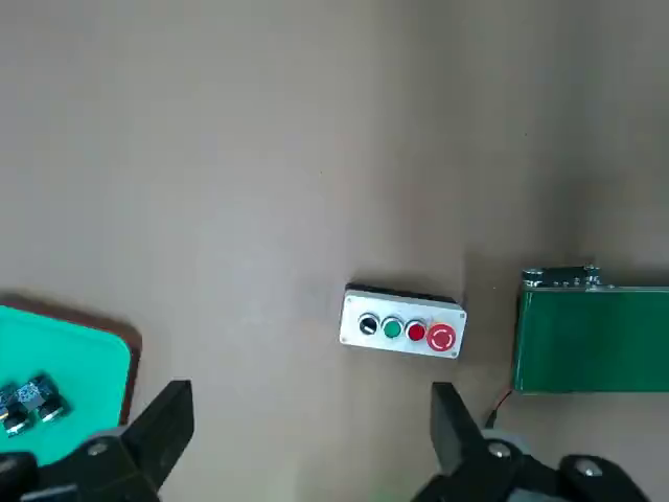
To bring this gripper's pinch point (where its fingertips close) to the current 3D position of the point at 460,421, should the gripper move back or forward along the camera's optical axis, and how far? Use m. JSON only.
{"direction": "back", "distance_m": 0.045}

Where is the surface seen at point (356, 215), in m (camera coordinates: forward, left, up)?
(0.602, -0.031, 0.060)

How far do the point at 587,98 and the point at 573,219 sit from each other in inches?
6.73

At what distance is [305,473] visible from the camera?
68.1 cm

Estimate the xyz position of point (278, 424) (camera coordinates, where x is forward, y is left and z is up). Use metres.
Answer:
(0.665, 0.095, -0.275)

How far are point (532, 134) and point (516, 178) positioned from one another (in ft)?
0.213

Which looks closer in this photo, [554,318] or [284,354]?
[554,318]

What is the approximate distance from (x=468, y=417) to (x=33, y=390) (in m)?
0.733

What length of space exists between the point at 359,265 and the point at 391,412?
0.252 meters

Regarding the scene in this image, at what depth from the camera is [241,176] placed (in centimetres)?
59.2

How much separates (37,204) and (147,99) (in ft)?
0.761

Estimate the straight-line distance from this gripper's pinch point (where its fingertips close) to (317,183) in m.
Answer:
0.465

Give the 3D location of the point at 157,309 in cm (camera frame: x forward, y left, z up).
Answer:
(63.0, 27.9, -8.1)

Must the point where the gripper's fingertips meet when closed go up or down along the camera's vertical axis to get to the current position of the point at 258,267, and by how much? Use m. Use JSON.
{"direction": "up", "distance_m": 0.035}

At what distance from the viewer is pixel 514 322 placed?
2.073 ft

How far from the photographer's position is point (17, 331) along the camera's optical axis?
62.9 cm

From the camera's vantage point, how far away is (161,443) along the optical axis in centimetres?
11.7

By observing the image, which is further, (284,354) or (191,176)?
(284,354)

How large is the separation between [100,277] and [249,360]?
0.262 meters

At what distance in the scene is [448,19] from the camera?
0.551 metres

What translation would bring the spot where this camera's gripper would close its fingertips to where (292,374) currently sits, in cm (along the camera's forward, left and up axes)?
(49.3, 6.2, -13.8)

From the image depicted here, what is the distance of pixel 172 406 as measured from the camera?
12.5 cm

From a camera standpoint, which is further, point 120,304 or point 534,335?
point 120,304

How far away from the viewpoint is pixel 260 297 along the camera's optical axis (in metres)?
0.626

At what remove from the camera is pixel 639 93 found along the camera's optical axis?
0.568 metres
